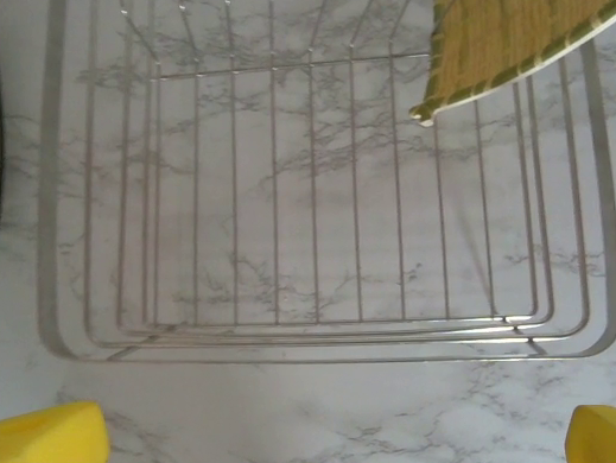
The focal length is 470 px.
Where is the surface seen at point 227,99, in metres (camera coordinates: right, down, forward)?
(-0.067, -0.110, 0.395)

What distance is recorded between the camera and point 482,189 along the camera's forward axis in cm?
34.5

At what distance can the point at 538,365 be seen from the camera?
0.321m

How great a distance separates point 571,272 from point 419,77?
0.187 meters

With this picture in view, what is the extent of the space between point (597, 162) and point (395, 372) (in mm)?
216

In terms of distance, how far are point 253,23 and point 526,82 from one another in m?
0.227

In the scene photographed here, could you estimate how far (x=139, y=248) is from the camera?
38.8cm

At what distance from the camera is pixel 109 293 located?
15.21 inches

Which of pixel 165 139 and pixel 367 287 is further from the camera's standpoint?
pixel 165 139

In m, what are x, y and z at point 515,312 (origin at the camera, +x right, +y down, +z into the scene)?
(0.150, 0.059, 0.328)

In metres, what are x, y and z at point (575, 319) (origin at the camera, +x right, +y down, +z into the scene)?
(0.191, 0.063, 0.320)

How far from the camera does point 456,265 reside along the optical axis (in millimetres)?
341

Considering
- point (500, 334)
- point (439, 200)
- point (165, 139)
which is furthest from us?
point (165, 139)

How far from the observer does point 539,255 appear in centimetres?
33.1

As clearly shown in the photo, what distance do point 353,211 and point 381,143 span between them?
0.059m

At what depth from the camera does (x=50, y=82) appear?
42.7cm

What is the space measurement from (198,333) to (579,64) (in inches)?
14.14

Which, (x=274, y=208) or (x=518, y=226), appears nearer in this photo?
(x=518, y=226)

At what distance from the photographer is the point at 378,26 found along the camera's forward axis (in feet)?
1.250

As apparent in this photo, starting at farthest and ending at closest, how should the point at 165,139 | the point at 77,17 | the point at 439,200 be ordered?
1. the point at 77,17
2. the point at 165,139
3. the point at 439,200

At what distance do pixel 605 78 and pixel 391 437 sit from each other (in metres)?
0.312

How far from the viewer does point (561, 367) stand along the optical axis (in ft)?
1.040

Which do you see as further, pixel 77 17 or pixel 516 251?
pixel 77 17
